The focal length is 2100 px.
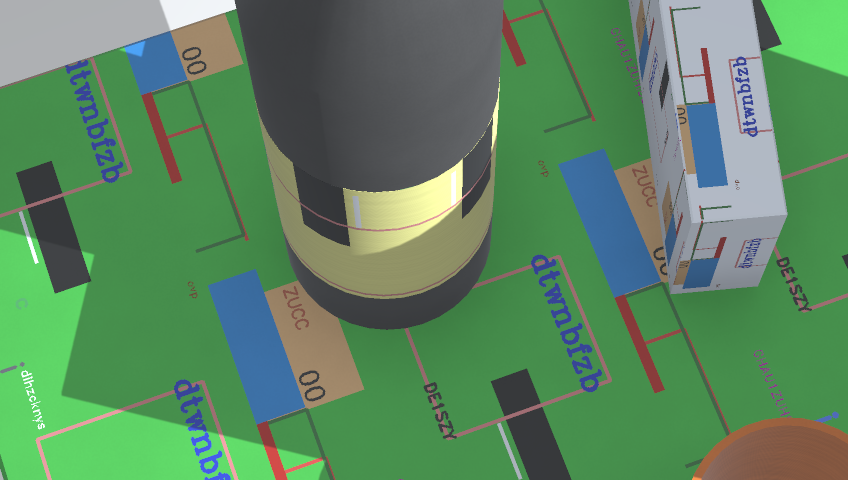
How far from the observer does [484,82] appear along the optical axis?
0.701m

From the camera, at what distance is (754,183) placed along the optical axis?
0.811 m

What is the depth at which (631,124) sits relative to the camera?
2.996 feet

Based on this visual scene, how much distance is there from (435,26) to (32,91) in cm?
32.1

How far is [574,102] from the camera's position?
3.009 ft

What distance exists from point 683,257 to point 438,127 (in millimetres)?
181

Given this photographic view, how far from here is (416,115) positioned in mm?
681

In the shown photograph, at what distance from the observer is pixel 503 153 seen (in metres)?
0.909

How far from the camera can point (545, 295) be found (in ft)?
2.907

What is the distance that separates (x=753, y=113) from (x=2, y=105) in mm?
329

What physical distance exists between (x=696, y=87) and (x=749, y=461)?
5.91 inches

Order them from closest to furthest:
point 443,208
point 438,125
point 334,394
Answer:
1. point 438,125
2. point 443,208
3. point 334,394

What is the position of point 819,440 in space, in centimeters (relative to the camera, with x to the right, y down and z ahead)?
(14.3, 7.2, 75.8)

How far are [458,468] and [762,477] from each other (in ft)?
0.427

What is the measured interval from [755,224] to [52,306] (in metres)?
0.296

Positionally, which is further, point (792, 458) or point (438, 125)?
point (792, 458)

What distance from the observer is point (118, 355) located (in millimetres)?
879

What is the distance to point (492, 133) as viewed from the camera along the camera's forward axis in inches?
30.01

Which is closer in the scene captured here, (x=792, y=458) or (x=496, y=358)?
(x=792, y=458)

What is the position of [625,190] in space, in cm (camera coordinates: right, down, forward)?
(8.7, -2.1, 90.2)

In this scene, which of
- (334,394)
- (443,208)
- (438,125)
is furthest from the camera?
(334,394)

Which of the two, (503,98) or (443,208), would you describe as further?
(503,98)

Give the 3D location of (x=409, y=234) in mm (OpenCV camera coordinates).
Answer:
(-5, -2, 780)
